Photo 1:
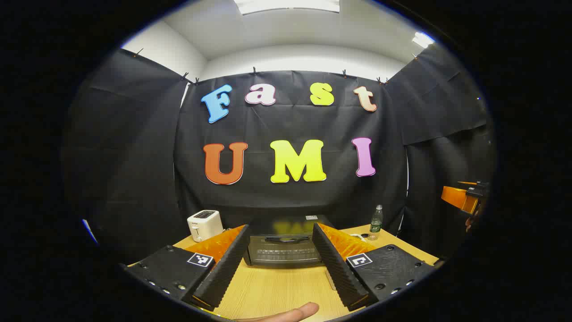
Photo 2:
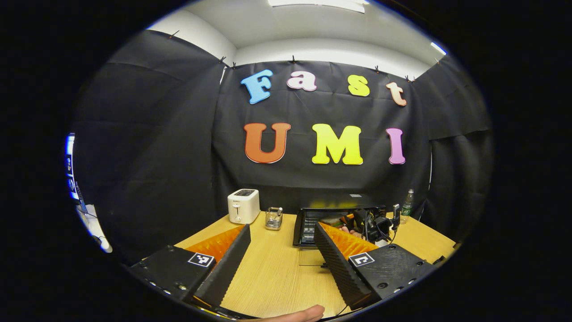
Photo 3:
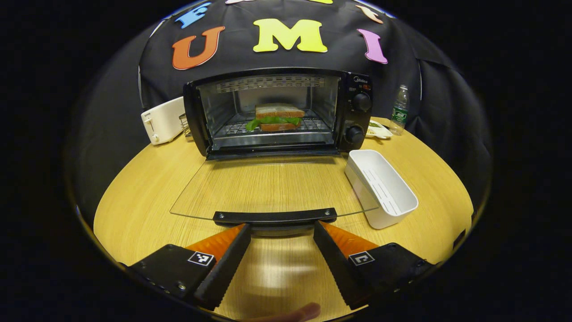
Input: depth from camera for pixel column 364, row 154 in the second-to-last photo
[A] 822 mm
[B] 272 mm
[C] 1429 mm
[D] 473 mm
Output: [A]
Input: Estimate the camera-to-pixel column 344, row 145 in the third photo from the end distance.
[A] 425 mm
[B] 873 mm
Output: [B]
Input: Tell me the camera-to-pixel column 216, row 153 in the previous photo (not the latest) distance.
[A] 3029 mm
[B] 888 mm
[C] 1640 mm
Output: [B]
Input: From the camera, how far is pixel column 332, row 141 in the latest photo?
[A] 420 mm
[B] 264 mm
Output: [B]
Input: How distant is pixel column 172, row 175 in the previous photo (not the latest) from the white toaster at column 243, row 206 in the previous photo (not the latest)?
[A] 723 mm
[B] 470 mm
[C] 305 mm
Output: [B]
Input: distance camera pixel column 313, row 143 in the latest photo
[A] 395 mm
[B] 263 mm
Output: [B]
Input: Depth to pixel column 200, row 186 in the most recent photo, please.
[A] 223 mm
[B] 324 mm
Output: [A]
